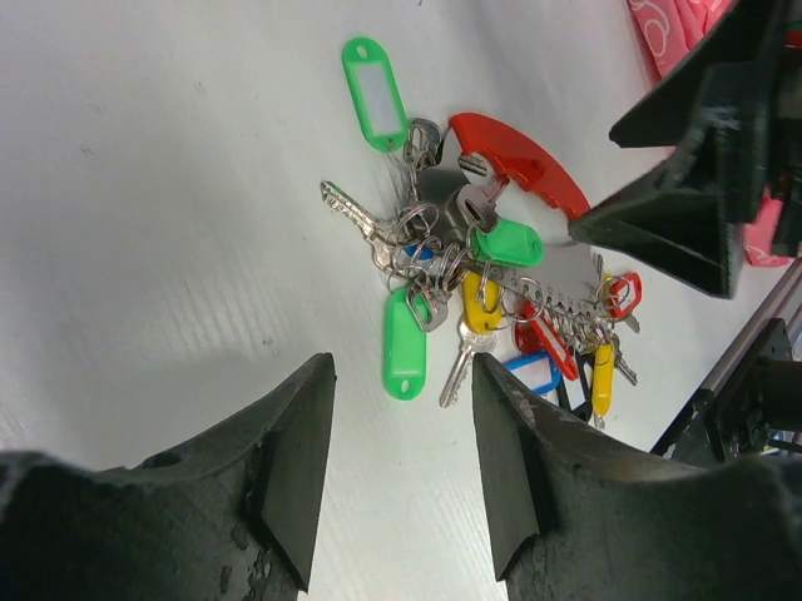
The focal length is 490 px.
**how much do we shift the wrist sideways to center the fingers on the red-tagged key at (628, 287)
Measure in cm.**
14.9 cm to the right, more or less.

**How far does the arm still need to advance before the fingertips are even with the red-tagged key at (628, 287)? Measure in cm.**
Roughly 13.0 cm ahead of the tips.

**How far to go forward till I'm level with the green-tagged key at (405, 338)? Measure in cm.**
Around 4.0 cm to go.

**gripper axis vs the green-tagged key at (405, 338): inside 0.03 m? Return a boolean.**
false

